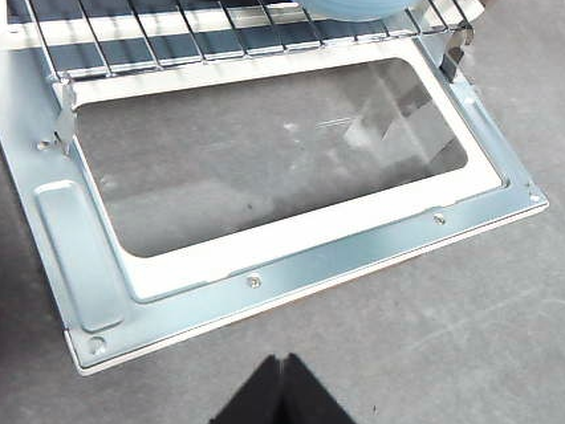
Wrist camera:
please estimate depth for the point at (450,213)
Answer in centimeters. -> 34.9 cm
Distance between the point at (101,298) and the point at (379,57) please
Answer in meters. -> 0.279 m
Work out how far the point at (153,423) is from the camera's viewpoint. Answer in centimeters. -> 27.8 cm
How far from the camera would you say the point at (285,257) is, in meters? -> 0.295 m
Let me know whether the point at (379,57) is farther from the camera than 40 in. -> no
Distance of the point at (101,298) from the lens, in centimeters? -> 25.3 cm
